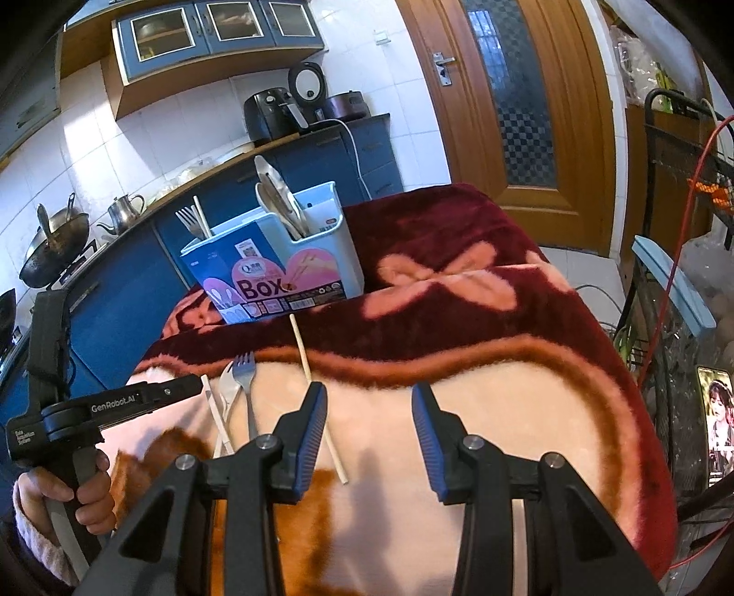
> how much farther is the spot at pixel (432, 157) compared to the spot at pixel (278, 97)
The depth gap between the spot at pixel (278, 97) and the farther spot at pixel (432, 157) is 0.380 m.
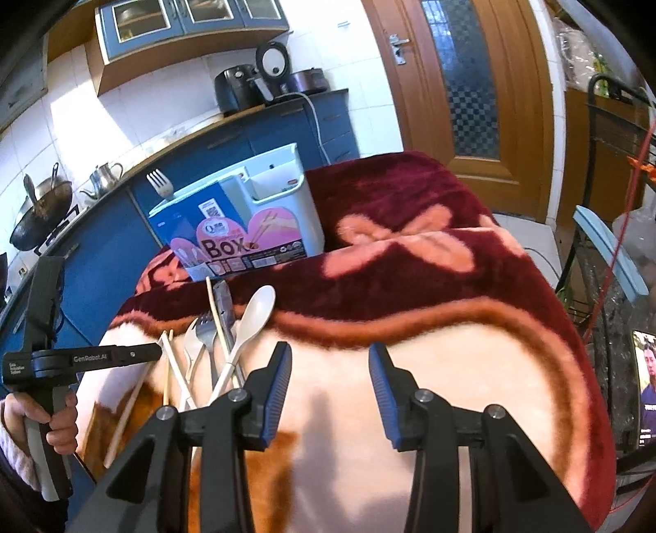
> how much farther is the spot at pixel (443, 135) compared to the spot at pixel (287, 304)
The depth gap between the spot at pixel (287, 304) and the farther spot at pixel (443, 135) is 0.829 m.
